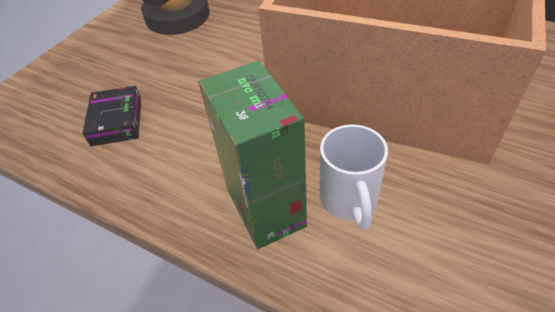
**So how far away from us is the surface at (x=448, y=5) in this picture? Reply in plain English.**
The distance from the camera to the surface at (x=448, y=5) is 581 millimeters.

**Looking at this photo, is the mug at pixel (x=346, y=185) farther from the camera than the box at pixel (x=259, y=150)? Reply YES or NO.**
YES

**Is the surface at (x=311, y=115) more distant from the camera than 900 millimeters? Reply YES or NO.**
NO

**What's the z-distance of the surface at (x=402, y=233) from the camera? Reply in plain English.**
From where the picture was taken, the surface at (x=402, y=233) is about 464 millimeters away.

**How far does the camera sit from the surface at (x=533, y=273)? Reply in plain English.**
The surface at (x=533, y=273) sits 424 millimeters from the camera.

